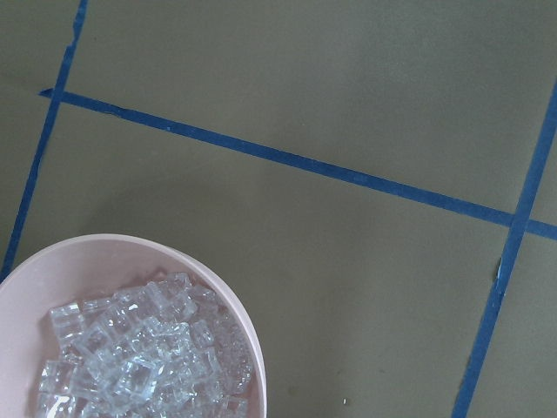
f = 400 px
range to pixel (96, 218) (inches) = 14.0
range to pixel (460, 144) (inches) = 12.1
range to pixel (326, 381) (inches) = 12.6
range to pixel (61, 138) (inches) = 14.3
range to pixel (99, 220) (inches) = 14.0
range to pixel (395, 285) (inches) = 12.3
